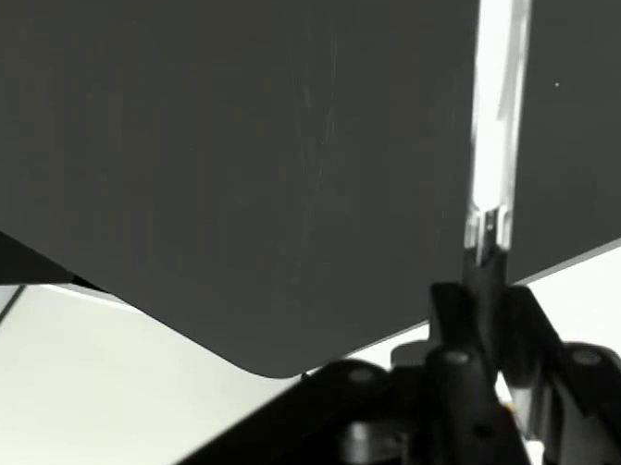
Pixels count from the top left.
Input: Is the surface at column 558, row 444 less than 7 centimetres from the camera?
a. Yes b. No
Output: b.
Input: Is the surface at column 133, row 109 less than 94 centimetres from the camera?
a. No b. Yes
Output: b.
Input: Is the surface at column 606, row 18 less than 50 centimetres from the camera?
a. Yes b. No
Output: a.
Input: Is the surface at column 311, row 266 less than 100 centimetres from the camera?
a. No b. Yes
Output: b.
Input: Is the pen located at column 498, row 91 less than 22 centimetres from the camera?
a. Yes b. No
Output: a.
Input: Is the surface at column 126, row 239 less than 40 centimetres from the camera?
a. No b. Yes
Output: a.
